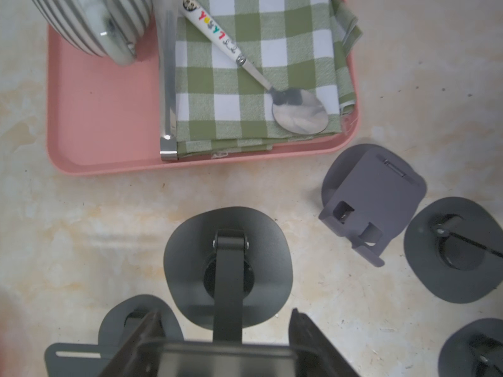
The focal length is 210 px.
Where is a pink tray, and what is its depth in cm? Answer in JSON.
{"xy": [103, 97], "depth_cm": 22.3}
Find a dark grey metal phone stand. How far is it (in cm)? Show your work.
Position in the image: (373, 189)
Opposite edges: (344, 236), (394, 153)
Size in pixels = √((394 - 344)² + (236 - 153)²) = 97 px
True size ≈ 8.1 cm
Depth = focal length · true size / size in pixels = 210 · 8.1 / 97 = 17.5 cm
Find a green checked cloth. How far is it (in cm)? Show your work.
Position in the image: (296, 38)
Opposite edges: (176, 78), (350, 78)
Size in pixels = 350 - 176 = 174 px
True size ≈ 16.1 cm
Depth = focal length · true size / size in pixels = 210 · 16.1 / 174 = 19.4 cm
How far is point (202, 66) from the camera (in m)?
0.200
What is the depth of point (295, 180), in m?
0.202
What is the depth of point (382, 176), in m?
0.180
